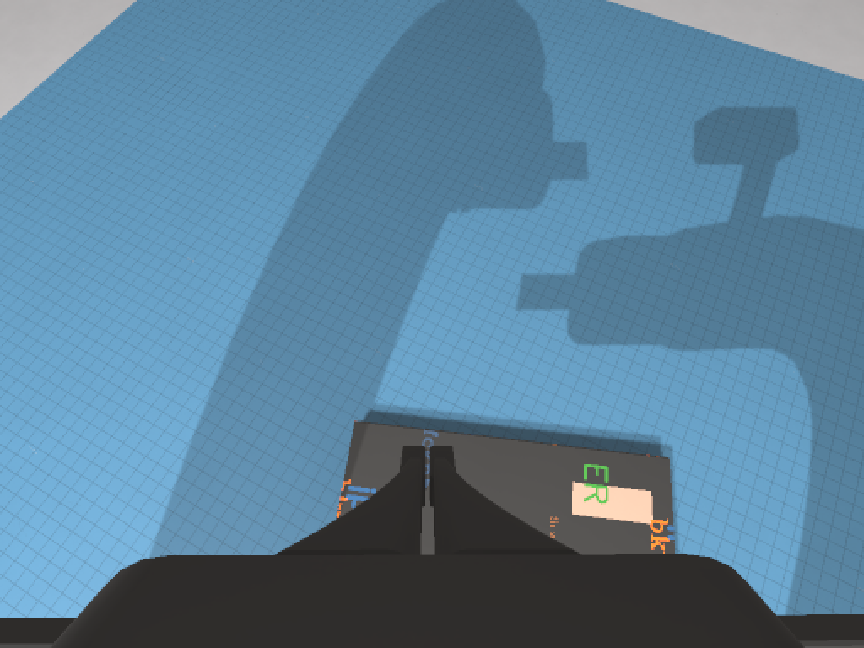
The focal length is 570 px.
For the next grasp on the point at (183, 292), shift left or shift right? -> left
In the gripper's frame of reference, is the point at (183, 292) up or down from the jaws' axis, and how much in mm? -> 14 up
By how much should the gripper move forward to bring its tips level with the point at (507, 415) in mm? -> 189
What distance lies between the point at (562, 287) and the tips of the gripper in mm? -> 260
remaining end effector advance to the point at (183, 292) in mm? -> 244
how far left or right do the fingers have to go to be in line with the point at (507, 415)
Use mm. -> 49 to the right
